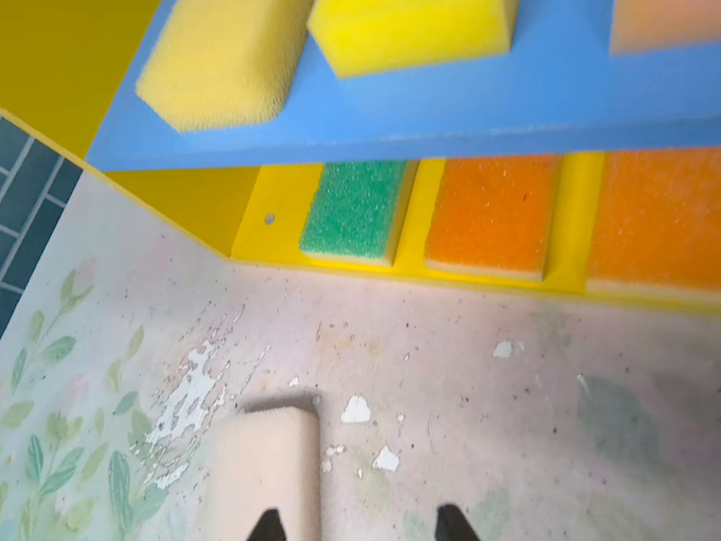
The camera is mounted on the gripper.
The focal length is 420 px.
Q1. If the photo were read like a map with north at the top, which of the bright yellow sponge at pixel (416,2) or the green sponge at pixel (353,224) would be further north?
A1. the bright yellow sponge

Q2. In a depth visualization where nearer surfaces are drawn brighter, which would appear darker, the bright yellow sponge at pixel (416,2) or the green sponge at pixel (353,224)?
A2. the green sponge

